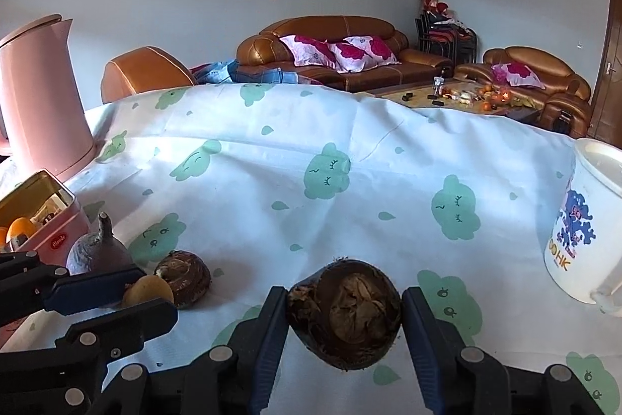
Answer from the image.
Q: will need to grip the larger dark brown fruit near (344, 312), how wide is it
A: 1.5 inches.
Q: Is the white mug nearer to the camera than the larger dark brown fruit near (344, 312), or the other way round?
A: The larger dark brown fruit.
